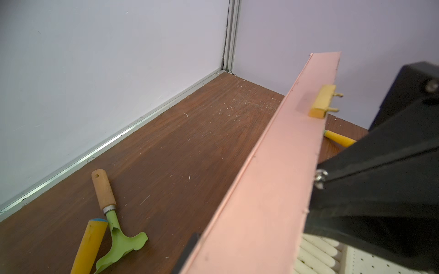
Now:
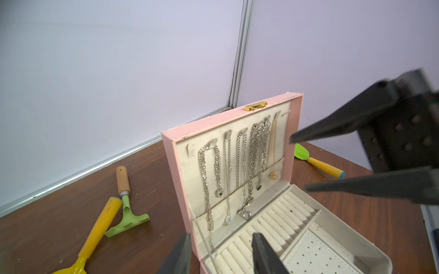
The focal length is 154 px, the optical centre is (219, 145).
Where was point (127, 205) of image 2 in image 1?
[116, 225]
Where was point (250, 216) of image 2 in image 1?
hidden
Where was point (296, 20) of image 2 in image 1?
out of view
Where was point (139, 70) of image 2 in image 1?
[92, 24]
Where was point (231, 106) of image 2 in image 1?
[225, 69]
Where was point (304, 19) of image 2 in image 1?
out of view
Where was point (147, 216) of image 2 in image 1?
[144, 236]
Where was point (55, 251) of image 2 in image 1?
out of view
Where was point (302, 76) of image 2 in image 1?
[321, 22]
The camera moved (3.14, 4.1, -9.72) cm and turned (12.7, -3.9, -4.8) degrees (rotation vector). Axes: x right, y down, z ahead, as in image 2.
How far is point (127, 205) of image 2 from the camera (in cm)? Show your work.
Match in image 1: (116, 225)
Lens distortion: small, but non-square pixels can throw off triangulation
Depth ≈ 32.5 cm
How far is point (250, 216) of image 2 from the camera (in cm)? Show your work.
Match in image 1: hidden, so can't triangulate
Depth ≈ 27.9 cm
